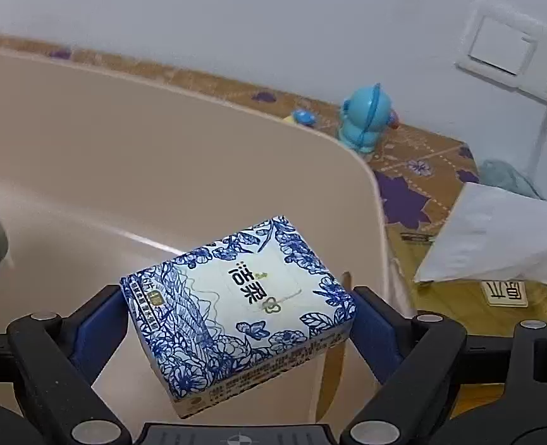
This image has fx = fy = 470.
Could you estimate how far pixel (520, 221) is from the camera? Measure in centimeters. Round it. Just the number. 22
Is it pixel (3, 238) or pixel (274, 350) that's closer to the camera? pixel (274, 350)
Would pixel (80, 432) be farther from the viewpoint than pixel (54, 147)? No
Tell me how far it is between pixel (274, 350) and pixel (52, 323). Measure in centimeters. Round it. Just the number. 6
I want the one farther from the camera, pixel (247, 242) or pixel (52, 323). pixel (247, 242)
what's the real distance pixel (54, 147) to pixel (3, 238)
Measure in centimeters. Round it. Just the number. 11
